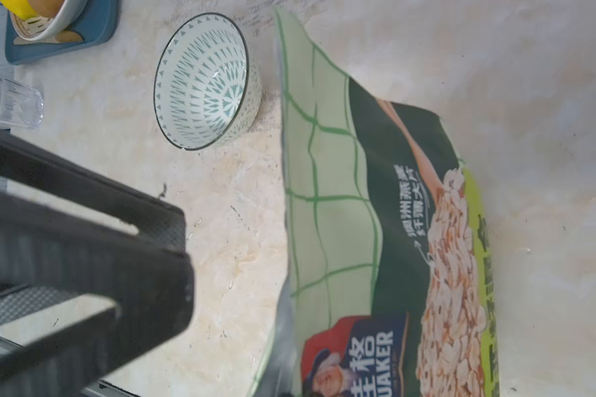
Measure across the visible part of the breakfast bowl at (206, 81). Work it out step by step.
Actual size ≈ 10.4 cm
Opposite edges: (154, 107), (250, 60)
Apparent size = √((250 - 154)² + (107 - 60)²) = 107 px
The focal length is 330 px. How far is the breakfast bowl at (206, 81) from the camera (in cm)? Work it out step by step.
Depth = focal length × actual size / apparent size = 330 × 10.4 / 107 = 32.1 cm
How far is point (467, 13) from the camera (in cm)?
24.8
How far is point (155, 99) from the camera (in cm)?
32.6
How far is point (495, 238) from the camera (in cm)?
23.5
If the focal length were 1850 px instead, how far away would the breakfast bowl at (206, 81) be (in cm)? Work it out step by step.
Depth = focal length × actual size / apparent size = 1850 × 10.4 / 107 = 179.8 cm
